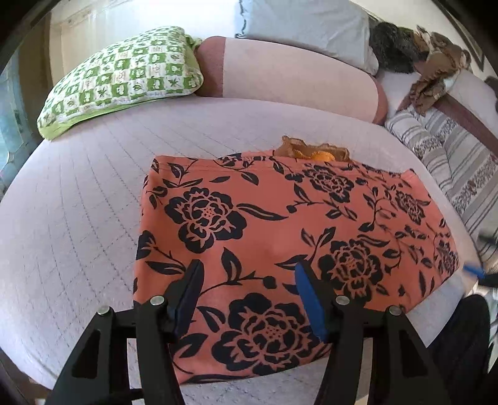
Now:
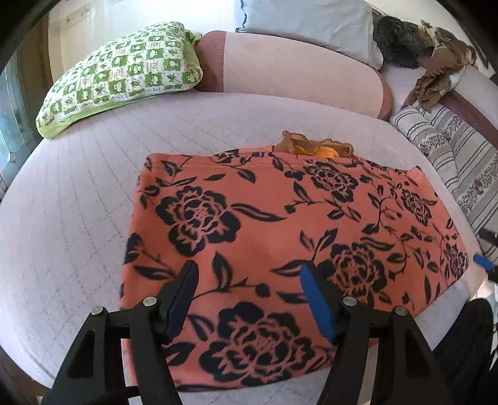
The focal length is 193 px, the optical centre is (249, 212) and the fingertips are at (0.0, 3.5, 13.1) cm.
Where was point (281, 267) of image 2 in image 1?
[285, 261]
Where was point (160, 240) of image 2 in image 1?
[170, 238]
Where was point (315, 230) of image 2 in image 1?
[315, 227]
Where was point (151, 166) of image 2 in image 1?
[158, 168]
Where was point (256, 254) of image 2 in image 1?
[262, 249]
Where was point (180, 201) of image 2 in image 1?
[188, 201]
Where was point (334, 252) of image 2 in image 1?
[333, 248]
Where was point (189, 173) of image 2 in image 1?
[195, 175]
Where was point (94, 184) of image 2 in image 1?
[98, 185]
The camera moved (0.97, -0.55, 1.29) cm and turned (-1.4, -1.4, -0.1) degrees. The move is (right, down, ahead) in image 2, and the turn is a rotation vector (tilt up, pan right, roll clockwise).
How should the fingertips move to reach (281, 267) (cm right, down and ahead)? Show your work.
In image 1: (285, 261)
Lens distortion: small
Without the rotation = (285, 261) rotated by (1.4, 1.4, 0.1) degrees = (290, 256)
Shift in y = 256 - 267 = -11 px
Pixels from centre = 256 - 212 = 44 px
Depth = (focal length * move down - pixels from centre * move ahead) / shift = (193 * (-0.55) - 44 * 1.29) / (-11) = (-106.15 - 56.76) / (-11) = -162.91 / (-11) = 14.8 cm
Right of the camera = (x - centre x) * depth / focal length = (281 - 249) * 14.8 / 193 = 2.5 cm
Down from the camera = (y - centre y) * depth / focal length = (267 - 212) * 14.8 / 193 = 4.2 cm
From the fingertips = (right, down, depth) - fingertips = (2.5, 4.2, 14.8) - (0.0, 3.5, 13.1) = (2.5, 0.7, 1.7) cm
If I closed now, would that point be between the fingertips? maybe
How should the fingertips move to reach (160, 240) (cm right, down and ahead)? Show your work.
In image 1: (170, 238)
Lens distortion: too large to triangulate
Depth ≈ 15.2 cm
Right of the camera ≈ -7.7 cm
Down from the camera ≈ 2.4 cm
From the fingertips = (right, down, depth) - fingertips = (-7.7, 2.4, 15.2) - (0.0, 3.5, 13.1) = (-7.7, -1.1, 2.1) cm
If I closed now, would that point be between the fingertips? no
